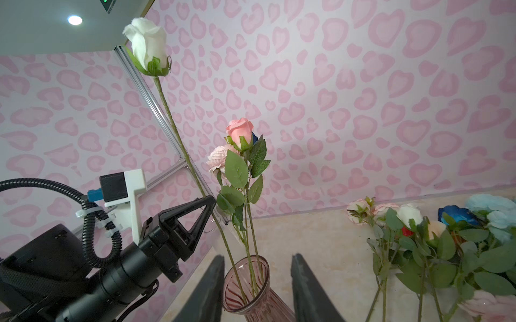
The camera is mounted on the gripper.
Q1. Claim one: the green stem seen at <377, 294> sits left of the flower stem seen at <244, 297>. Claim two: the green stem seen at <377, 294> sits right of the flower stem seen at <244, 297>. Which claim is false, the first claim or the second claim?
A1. the first claim

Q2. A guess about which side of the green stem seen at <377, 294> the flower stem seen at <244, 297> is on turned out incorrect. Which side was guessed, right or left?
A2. right

